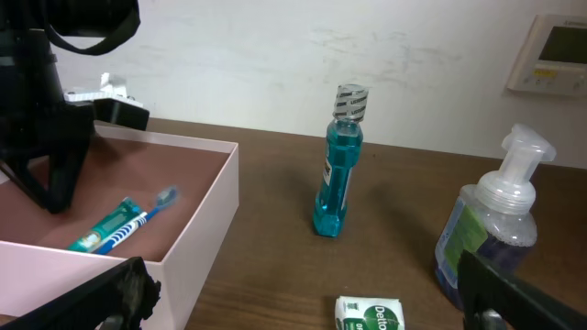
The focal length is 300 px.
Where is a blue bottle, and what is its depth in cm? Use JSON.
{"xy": [343, 132], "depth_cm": 29.9}
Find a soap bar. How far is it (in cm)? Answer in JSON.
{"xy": [361, 313], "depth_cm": 24.1}
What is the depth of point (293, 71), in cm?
57.2
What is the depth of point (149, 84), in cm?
61.5
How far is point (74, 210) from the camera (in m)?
0.362
